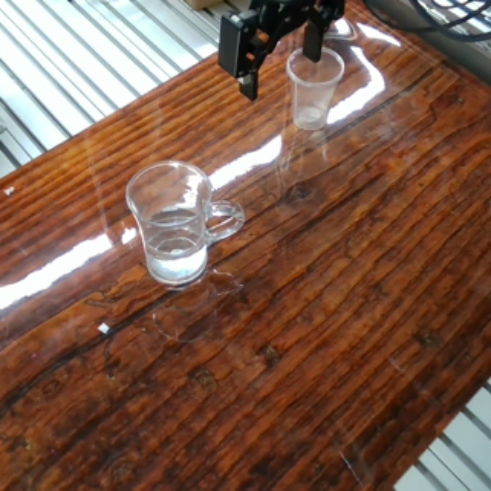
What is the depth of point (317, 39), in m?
0.737
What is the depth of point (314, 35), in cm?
73.8
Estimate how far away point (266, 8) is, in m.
0.646
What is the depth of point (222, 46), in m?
0.666
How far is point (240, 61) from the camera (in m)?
0.664
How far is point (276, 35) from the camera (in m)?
0.669
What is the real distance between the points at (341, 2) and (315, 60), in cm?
6.9
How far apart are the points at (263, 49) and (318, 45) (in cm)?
9.2
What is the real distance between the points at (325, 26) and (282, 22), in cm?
7.9
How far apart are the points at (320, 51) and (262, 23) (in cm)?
11.1
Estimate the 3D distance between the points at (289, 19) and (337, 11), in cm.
8.1
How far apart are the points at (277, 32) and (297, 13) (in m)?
0.032
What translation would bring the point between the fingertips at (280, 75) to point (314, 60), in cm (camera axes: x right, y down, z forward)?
3.6, -1.9, 1.4
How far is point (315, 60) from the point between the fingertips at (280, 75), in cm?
4.4
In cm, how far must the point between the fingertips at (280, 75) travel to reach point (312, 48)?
4.6
